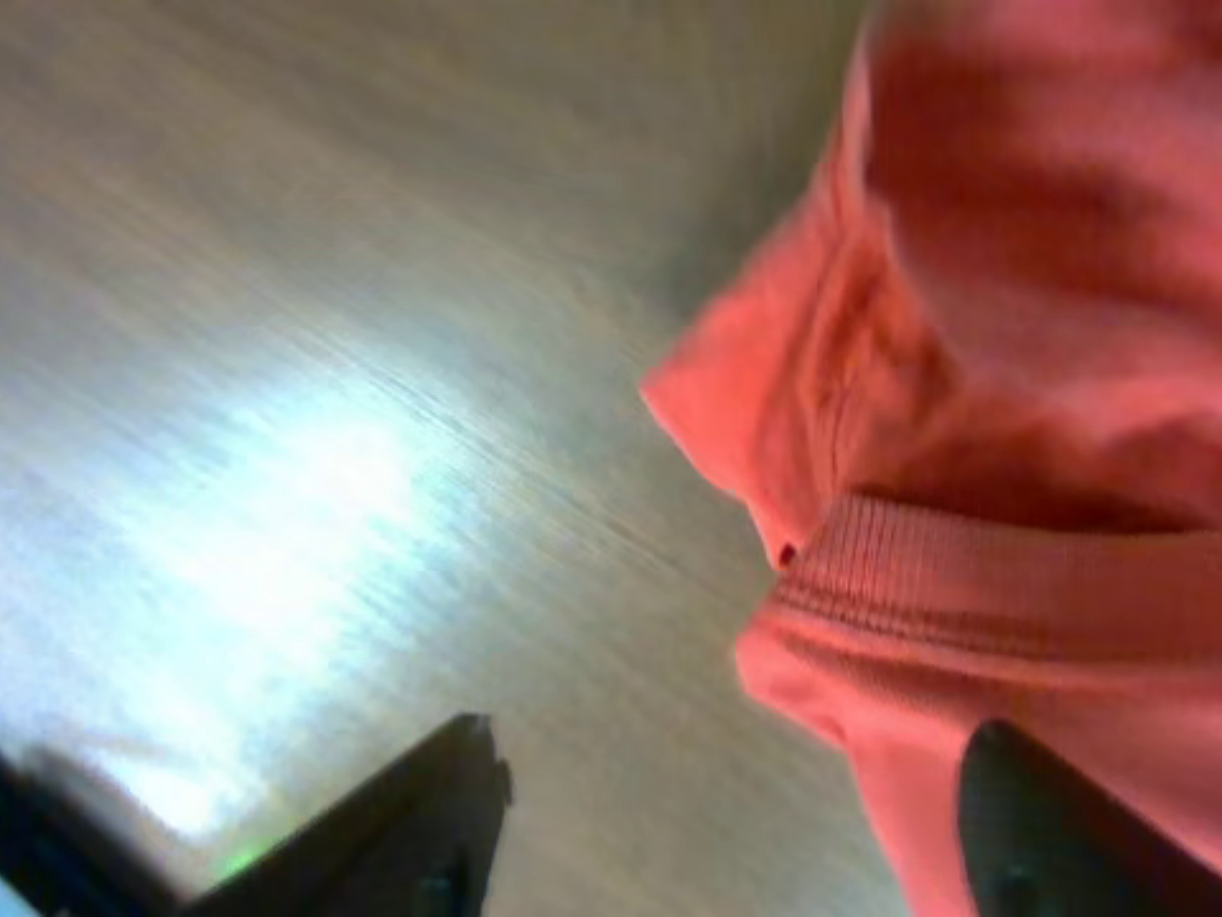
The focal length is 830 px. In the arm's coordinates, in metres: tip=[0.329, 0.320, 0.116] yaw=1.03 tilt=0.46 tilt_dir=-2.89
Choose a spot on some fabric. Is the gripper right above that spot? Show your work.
Fabric: pixel (1060, 500)
Going straight down, the gripper lands at: (890, 543)
Error right in the picture ~ 0.039 m
Error up in the picture ~ 0.015 m
Picture right, in the arm's axes = (cos(yaw), sin(yaw)) = (cos(1.03), sin(1.03)) = (0.515, 0.857)
Picture up, in the arm's axes = (-sin(yaw), cos(yaw)) = (-0.857, 0.515)
Move = error right * picture right + error up * picture up = 0.039 * (0.515, 0.857) + 0.015 * (-0.857, 0.515) = (0.007, 0.041) m
New position = tip + move = (0.329, 0.320) + (0.007, 0.041) = (0.336, 0.361) m
Length of the move = sqrt(0.007**2 + 0.041**2) = 0.042 m
Lined up (within 0.02 m)? 0.042 >= 0.02, so no
